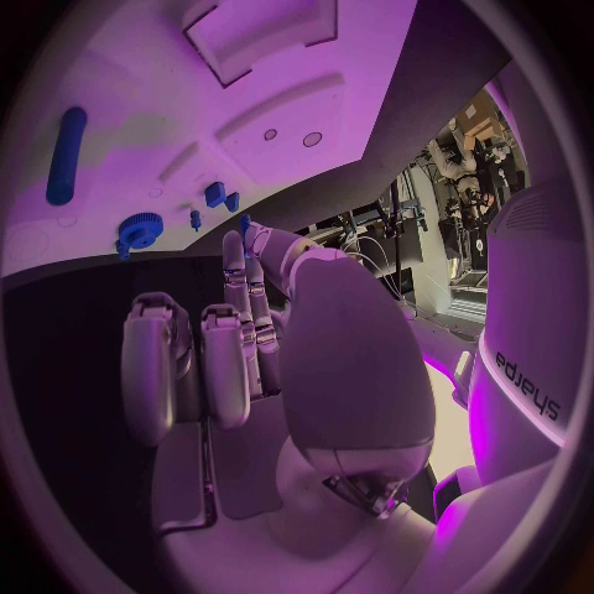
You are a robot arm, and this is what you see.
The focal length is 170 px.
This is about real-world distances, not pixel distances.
the point at column 213, row 212 ↔ the point at column 274, row 137 distance	15.2 cm
the point at column 417, row 250 distance from lens	119.2 cm
greater camera distance (the point at column 363, row 182, the point at column 374, row 129)	the point at column 363, row 182
direct distance the point at column 438, row 339–the point at column 374, row 129	41.4 cm
camera range to the point at column 438, row 339	32.7 cm
the point at column 210, row 159 depth value	12.6 cm
